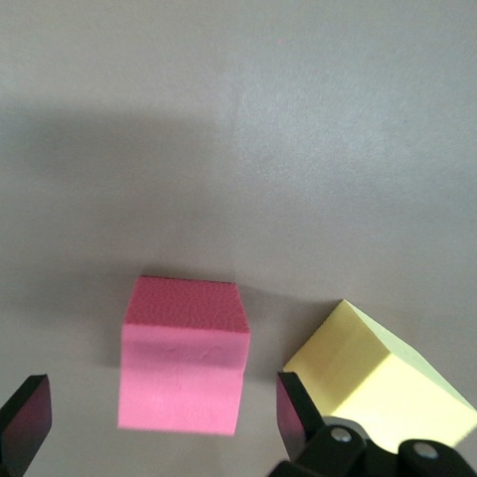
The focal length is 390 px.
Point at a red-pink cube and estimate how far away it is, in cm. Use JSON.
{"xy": [185, 338], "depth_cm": 18.1}
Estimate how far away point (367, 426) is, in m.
0.189
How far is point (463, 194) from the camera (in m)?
0.212
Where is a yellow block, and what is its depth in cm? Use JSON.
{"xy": [362, 377], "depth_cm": 18.6}
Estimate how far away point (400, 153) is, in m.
0.207
